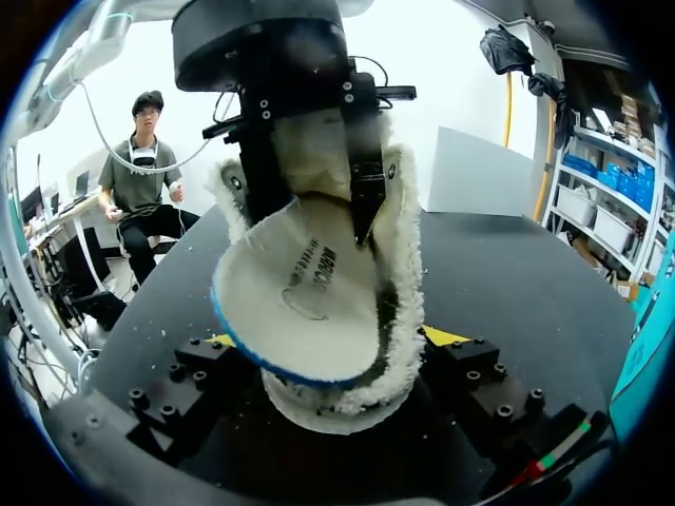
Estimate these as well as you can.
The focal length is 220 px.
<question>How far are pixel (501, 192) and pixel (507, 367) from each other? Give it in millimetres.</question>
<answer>Around 378 millimetres, point to point.</answer>
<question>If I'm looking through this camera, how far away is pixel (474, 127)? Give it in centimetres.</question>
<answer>Its depth is about 139.0 centimetres.</answer>
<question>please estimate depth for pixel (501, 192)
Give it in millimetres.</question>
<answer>Maybe 344 millimetres.</answer>
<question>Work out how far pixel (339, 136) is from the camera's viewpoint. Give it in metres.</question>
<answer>I'd estimate 0.122 metres.</answer>
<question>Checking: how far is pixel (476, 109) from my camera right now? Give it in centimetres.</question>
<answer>Approximately 130.0 centimetres.</answer>
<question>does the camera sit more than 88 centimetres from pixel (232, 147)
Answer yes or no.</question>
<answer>yes</answer>
